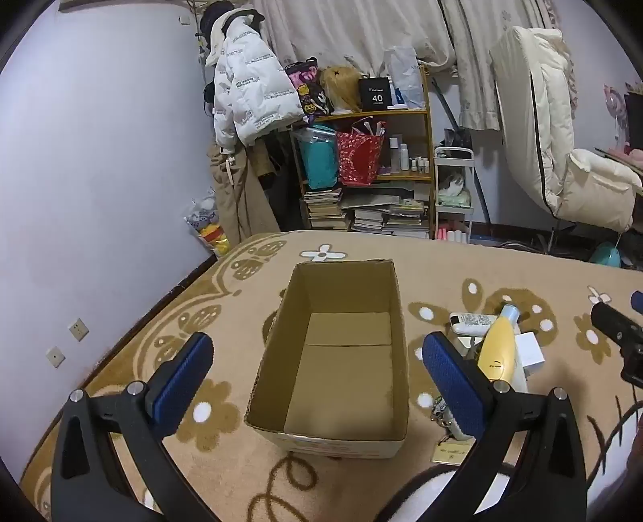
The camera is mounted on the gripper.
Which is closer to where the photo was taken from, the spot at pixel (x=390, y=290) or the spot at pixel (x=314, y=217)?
The spot at pixel (x=390, y=290).
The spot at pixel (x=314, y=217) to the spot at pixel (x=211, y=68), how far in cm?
122.0 centimetres.
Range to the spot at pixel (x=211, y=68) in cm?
111.5 centimetres.
